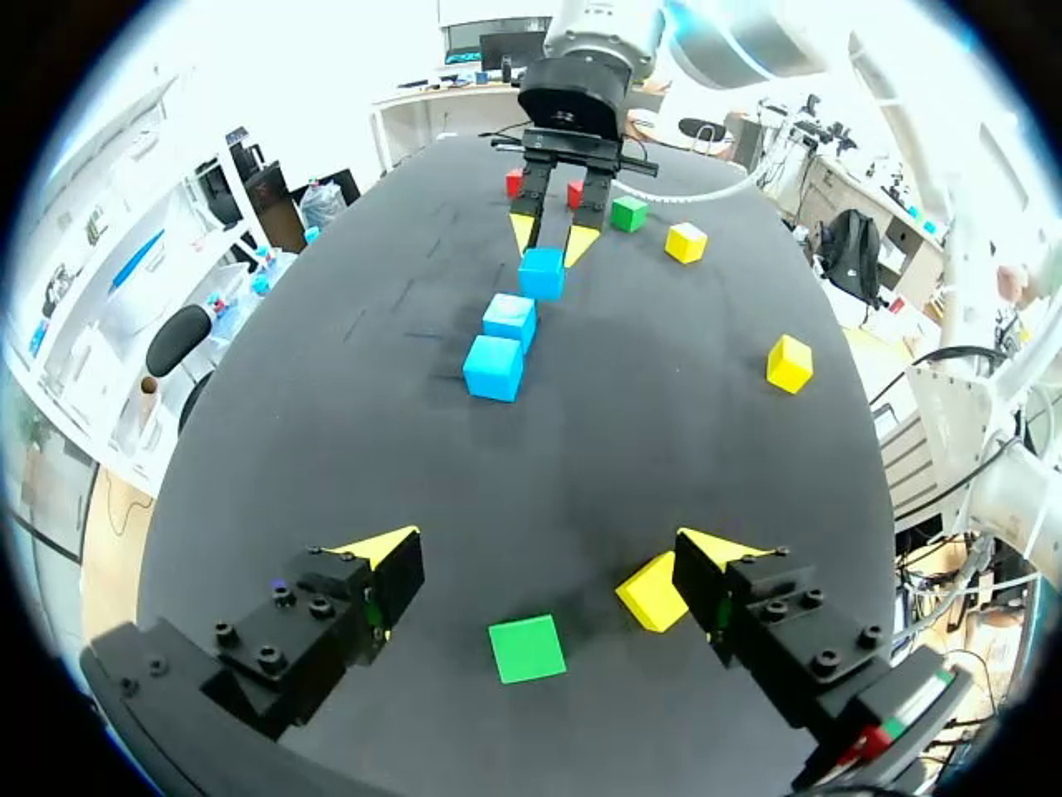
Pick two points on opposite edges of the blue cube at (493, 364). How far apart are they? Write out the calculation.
True size ~ 4.0 cm
Edge pixels: (487, 398), (499, 338)
Size in the image = sqrt((499 - 487)**2 + (398 - 338)**2) = 61 px
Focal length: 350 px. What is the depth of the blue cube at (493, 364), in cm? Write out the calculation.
Distance = focal length * true size / size in the image = 350 * 4.0 / 61 = 23.0 cm
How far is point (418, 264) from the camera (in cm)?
32.0
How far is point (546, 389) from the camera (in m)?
0.24
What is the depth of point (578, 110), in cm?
16.8
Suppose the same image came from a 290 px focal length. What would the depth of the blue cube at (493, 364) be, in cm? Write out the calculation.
Distance = focal length * true size / size in the image = 290 * 4.0 / 61 = 19.0 cm
